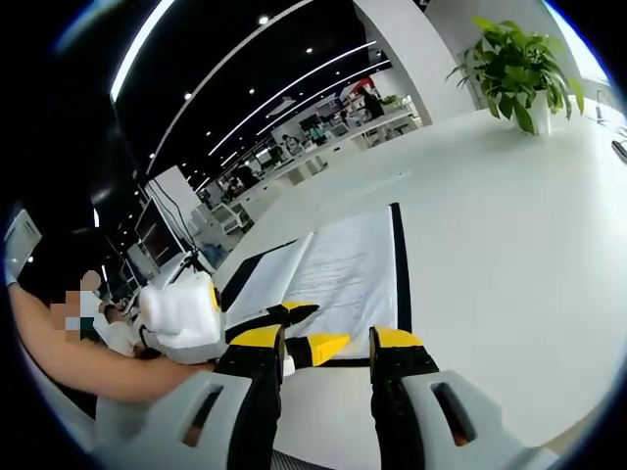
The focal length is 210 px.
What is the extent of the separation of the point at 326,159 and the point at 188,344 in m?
2.487

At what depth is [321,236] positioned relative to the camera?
42.8cm

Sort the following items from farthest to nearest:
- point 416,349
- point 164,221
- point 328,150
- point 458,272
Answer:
point 328,150
point 164,221
point 458,272
point 416,349

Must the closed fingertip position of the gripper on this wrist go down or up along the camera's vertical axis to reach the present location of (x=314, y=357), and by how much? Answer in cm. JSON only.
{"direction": "down", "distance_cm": 5.2}

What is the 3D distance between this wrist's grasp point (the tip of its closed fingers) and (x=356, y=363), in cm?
9.1

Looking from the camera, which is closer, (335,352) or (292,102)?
(335,352)

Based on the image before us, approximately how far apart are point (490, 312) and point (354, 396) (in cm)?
15.1

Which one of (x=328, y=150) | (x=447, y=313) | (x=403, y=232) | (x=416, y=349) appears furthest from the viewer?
(x=328, y=150)

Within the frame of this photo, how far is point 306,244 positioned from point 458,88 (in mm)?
2858

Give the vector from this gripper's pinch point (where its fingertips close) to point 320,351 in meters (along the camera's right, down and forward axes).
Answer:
(-0.005, 0.045, 0.053)

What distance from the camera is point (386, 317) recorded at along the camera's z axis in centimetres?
19.9

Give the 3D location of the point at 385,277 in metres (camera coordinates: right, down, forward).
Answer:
(0.079, 0.047, 0.246)

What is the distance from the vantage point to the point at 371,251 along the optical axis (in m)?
0.309

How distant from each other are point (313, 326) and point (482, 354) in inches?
7.70

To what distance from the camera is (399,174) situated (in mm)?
518

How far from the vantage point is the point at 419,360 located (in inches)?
2.66

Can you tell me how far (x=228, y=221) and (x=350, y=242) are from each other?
10.610 ft

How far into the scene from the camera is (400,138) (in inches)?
34.82

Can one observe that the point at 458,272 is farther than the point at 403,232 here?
No

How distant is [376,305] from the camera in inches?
8.49

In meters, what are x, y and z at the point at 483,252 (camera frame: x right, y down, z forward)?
(0.194, 0.015, 0.192)

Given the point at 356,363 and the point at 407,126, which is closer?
the point at 356,363

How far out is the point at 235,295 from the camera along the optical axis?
45.7 centimetres

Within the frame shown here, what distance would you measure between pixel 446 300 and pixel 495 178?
0.906ft

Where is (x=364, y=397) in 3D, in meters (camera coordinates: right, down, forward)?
(0.039, 0.144, 0.146)

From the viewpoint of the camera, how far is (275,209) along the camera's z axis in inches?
38.77

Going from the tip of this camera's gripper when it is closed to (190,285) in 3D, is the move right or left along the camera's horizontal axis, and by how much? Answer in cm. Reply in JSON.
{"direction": "left", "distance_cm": 11.7}
